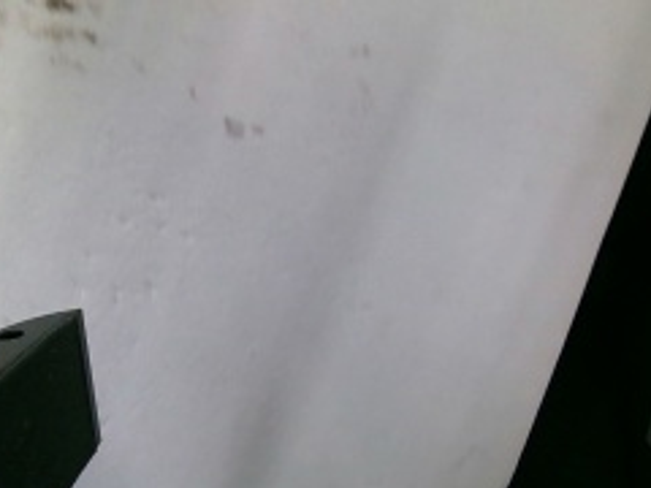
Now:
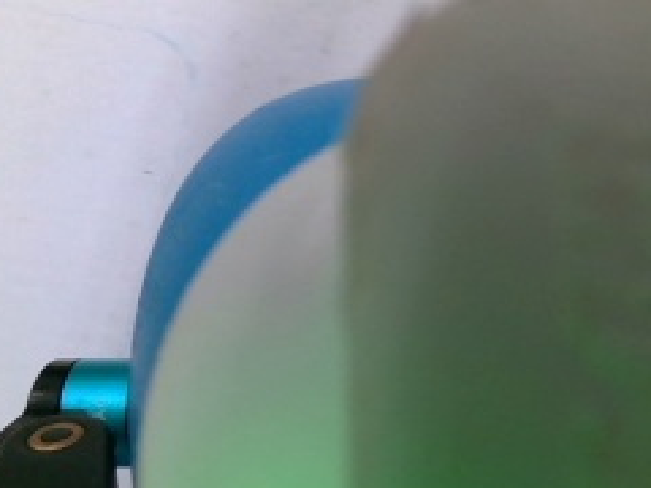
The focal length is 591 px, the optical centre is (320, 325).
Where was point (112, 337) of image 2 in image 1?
out of view
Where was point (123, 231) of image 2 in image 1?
out of view
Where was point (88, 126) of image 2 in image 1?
out of view
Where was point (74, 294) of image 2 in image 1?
out of view
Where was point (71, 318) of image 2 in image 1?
out of view
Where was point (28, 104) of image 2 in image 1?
out of view
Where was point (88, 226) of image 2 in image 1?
out of view
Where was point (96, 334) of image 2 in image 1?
out of view
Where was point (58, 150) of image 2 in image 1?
out of view
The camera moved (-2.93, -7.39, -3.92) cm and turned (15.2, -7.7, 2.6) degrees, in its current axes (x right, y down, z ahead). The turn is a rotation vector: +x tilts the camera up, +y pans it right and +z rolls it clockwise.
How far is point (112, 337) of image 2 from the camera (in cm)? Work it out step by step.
Same point in image 1: out of view, so can't triangulate
Estimated depth ≈ 30.7 cm
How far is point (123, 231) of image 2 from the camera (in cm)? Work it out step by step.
Same point in image 1: out of view, so can't triangulate
Estimated depth ≈ 31.1 cm
